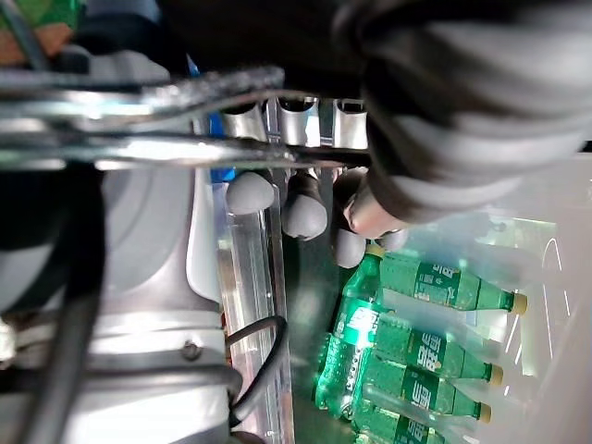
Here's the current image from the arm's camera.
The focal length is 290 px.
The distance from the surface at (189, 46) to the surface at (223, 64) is 1.0 centimeters.
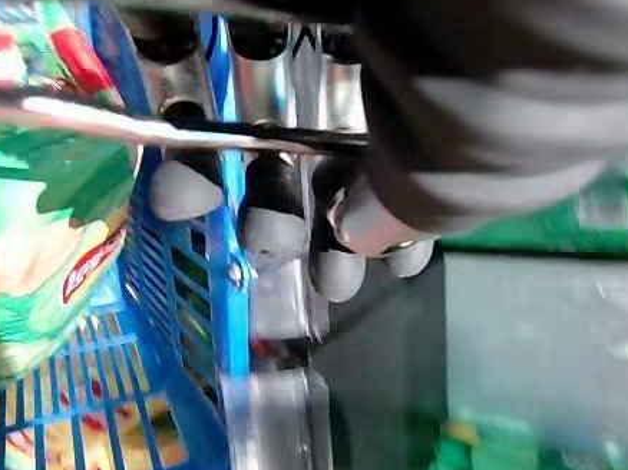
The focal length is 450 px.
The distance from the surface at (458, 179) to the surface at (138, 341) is 32.7 centimeters.
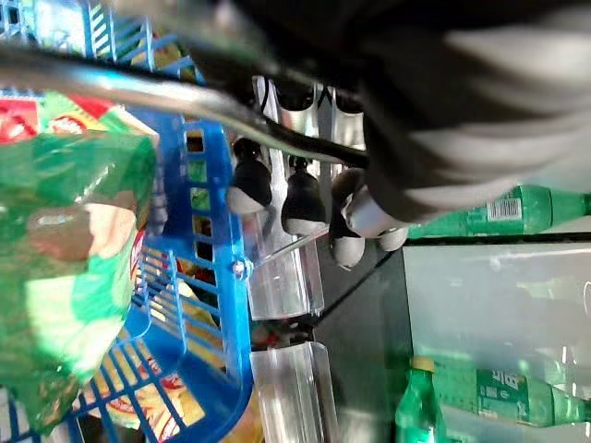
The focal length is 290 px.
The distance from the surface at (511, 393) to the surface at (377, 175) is 45.2 centimeters.
